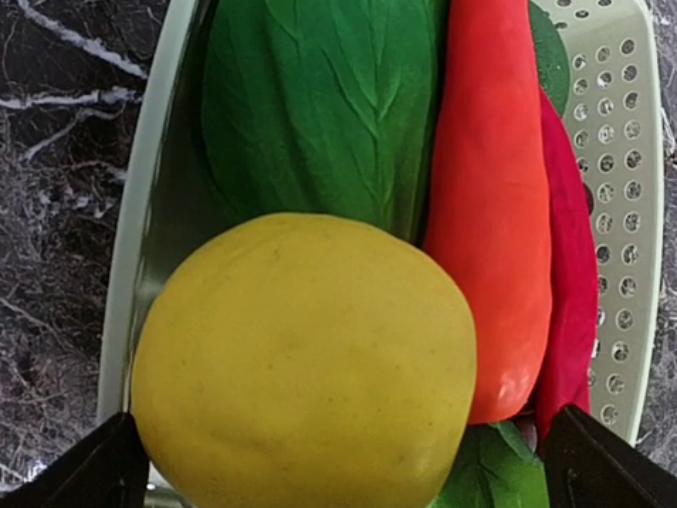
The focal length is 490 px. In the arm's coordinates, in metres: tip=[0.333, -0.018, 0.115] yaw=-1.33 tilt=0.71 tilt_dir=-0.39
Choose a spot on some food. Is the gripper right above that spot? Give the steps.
Food: at (305, 363)
Going straight down, the gripper lands at: (347, 442)
Gap right in the picture ≈ -0.014 m
Gap up in the picture ≈ 0.022 m
Picture right, in the arm's axes = (cos(yaw), sin(yaw)) = (cos(-1.33), sin(-1.33)) = (0.238, -0.971)
Picture up, in the arm's axes = (-sin(yaw), cos(yaw)) = (0.971, 0.238)
Move = gap right · picture right + gap up · picture up = -0.014 · (0.238, -0.971) + 0.022 · (0.971, 0.238) = (0.018, 0.019) m
Goal = tip + move = (0.333, -0.018) + (0.018, 0.019) = (0.351, 0.001) m
Distance to move = √(0.018² + 0.019²) = 0.026 m
Lined up (within 0.02 m)? 0.026 ≥ 0.02, so no
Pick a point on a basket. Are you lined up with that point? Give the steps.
Basket: at (598, 12)
Going straight down, the gripper lands at: (347, 442)
Gap right in the picture ≈ 0.164 m
Gap up in the picture ≈ 0.155 m
Picture right, in the arm's axes = (cos(yaw), sin(yaw)) = (cos(-1.33), sin(-1.33)) = (0.238, -0.971)
Picture up, in the arm's axes = (-sin(yaw), cos(yaw)) = (0.971, 0.238)
Move = gap right · picture right + gap up · picture up = 0.164 · (0.238, -0.971) + 0.155 · (0.971, 0.238) = (0.190, -0.122) m
Goal = tip + move = (0.333, -0.018) + (0.190, -0.122) = (0.523, -0.140) m
Distance to move = √(0.190² + (-0.122)²) = 0.226 m
Lined up (within 0.02 m)? 0.226 ≥ 0.02, so no
